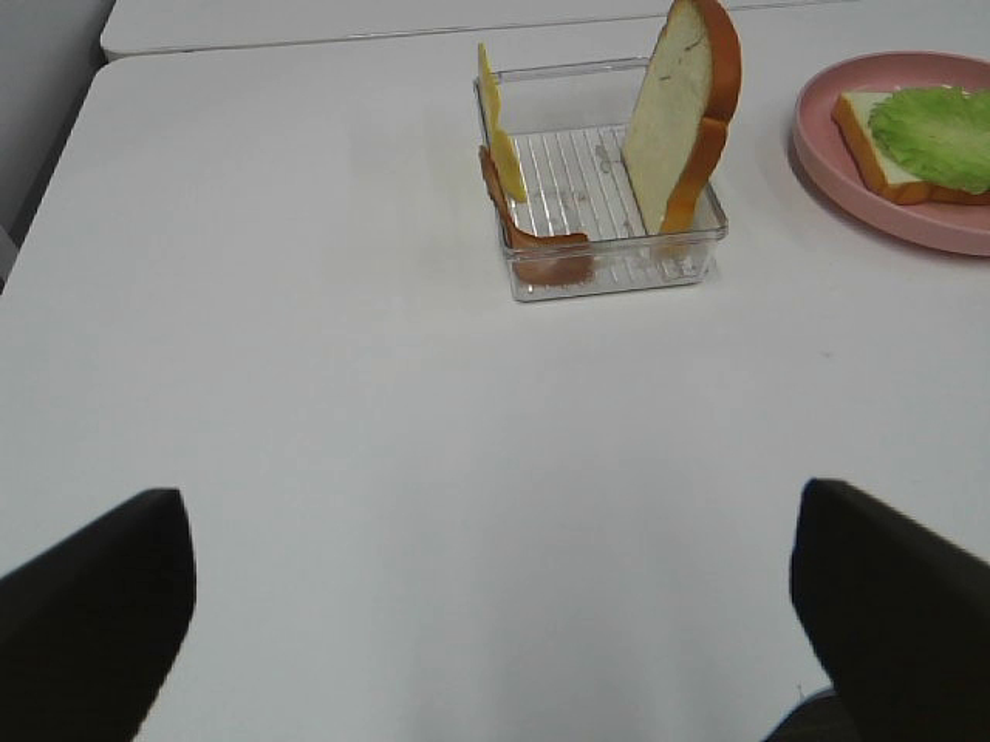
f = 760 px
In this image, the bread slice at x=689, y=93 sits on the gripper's right.
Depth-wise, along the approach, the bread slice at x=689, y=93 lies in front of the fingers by 36.4 centimeters.
